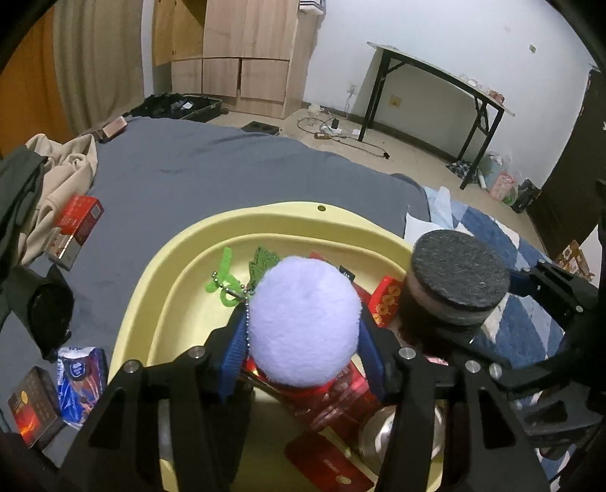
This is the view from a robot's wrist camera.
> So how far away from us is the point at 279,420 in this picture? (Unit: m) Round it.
0.13 m
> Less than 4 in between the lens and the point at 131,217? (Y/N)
N
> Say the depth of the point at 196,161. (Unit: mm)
265 mm
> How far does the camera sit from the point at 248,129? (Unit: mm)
1222 mm
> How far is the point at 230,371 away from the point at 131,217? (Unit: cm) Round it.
22 cm
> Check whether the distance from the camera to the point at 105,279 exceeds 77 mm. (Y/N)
Y
